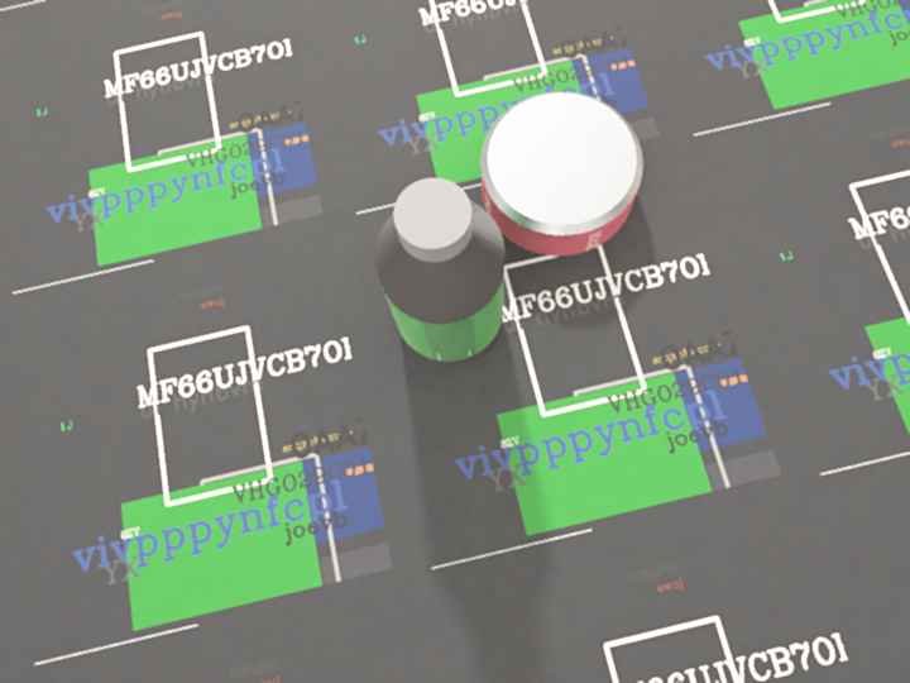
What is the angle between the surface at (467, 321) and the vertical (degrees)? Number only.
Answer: 0
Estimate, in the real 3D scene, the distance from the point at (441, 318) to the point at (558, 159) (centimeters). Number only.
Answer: 12.7
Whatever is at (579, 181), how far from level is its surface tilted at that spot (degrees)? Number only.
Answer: 0
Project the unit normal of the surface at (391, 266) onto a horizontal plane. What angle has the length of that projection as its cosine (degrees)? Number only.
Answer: 31
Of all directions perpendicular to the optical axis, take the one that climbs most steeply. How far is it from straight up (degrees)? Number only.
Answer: 73
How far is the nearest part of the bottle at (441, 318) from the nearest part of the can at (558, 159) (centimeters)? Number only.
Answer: 2.6
